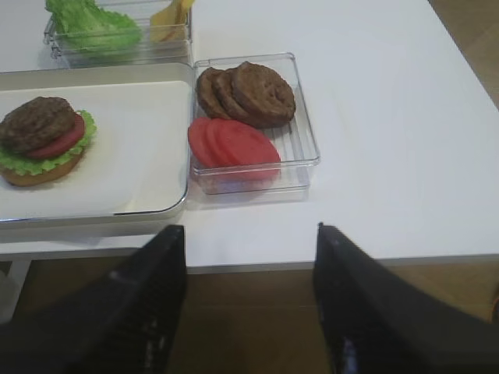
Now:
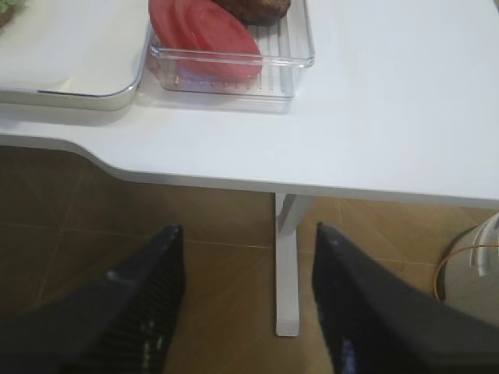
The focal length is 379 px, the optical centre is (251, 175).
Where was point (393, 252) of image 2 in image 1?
[441, 294]
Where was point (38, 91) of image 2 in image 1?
[114, 214]
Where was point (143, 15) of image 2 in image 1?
[182, 135]
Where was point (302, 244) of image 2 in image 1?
hidden
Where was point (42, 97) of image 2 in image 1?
[117, 217]
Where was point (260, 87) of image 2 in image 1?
[281, 181]
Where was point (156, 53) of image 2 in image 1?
[197, 172]
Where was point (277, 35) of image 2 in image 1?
[289, 133]
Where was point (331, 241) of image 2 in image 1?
on the gripper
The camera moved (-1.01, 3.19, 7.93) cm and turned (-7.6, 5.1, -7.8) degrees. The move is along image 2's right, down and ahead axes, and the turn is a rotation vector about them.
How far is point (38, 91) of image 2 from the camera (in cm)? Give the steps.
In image 1: (114, 214)
Lens distortion: small
Without the rotation = (114, 214) rotated by (7.6, -5.1, 7.8) degrees = (74, 142)
Shift in y = 142 - 91 = 51 px
Pixels from centre = 142 - 175 = -33 px
Depth = (focal length * move down - pixels from centre * move ahead) / shift = (379 * 3.19 - (-33) * 7.93) / 51 = (1209.01 - (-261.69)) / 51 = 1470.7 / 51 = 28.8 cm
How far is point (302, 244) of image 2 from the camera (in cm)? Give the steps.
In image 1: hidden, so can't triangulate
Depth by eye: about 112.8 cm
